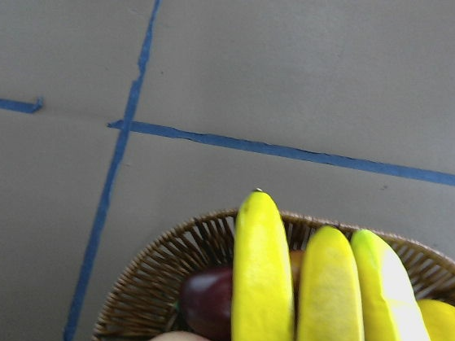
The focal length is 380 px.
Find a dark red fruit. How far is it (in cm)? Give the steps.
Position in the image: (205, 295)
Opposite edges: (204, 336), (206, 269)
Apparent size = √((206 - 204)² + (336 - 269)²) = 67 px
Real size ≈ 4.7 cm
Depth = focal length · real size / apparent size = 380 · 4.7 / 67 = 26.7 cm
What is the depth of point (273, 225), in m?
0.244
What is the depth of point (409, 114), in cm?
34.6
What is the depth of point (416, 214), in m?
0.329
